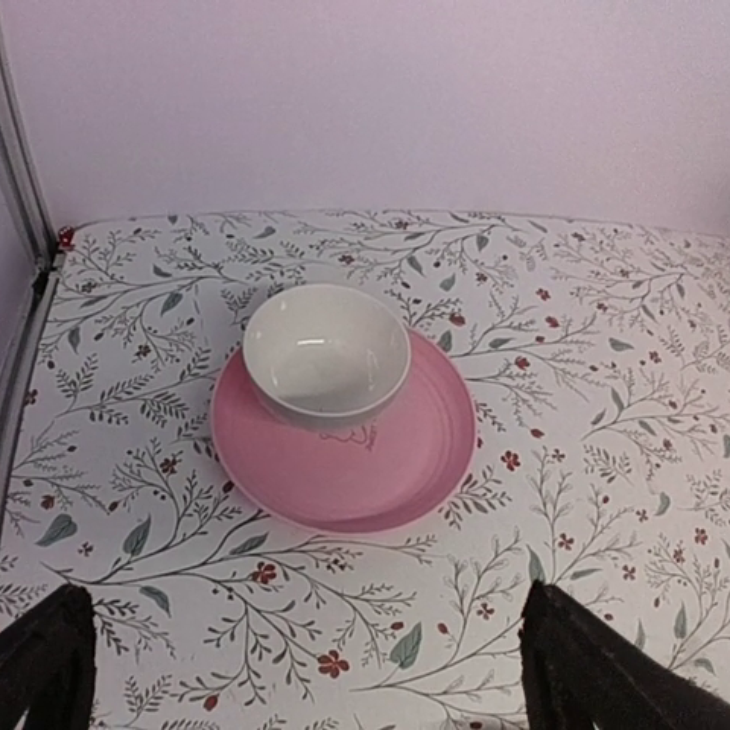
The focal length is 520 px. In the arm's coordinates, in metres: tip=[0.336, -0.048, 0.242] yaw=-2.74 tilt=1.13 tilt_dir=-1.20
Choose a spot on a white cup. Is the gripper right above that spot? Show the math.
White cup: pixel (326, 347)
Spot straight below the gripper: (283, 683)
Gap right in the image ≈ 0.027 m
Gap up in the image ≈ 0.241 m
Image right, in the arm's axes = (cos(yaw), sin(yaw)) = (cos(-2.74), sin(-2.74)) = (-0.920, -0.391)
Image up, in the arm's axes = (-sin(yaw), cos(yaw)) = (0.391, -0.920)
Move = gap right * image right + gap up * image up = 0.027 * (-0.920, -0.391) + 0.241 * (0.391, -0.920) = (0.069, -0.232) m
Goal = tip + move = (0.336, -0.048) + (0.069, -0.232) = (0.405, -0.280) m
Distance to move = sqrt(0.069^2 + (-0.232)^2) = 0.242 m
Lined up (within 0.02 m)? 0.242 >= 0.02, so no
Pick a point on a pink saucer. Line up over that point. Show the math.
Pink saucer: pixel (434, 441)
Spot straight below the gripper: (283, 683)
Gap right in the image ≈ 0.111 m
Gap up in the image ≈ 0.174 m
Image right, in the arm's axes = (cos(yaw), sin(yaw)) = (cos(-2.74), sin(-2.74)) = (-0.920, -0.391)
Image up, in the arm's axes = (-sin(yaw), cos(yaw)) = (0.391, -0.920)
Move = gap right * image right + gap up * image up = 0.111 * (-0.920, -0.391) + 0.174 * (0.391, -0.920) = (-0.034, -0.203) m
Goal = tip + move = (0.336, -0.048) + (-0.034, -0.203) = (0.302, -0.251) m
Distance to move = sqrt((-0.034)^2 + (-0.203)^2) = 0.206 m
Lined up to begin with (within 0.02 m)? 0.206 >= 0.02, so no
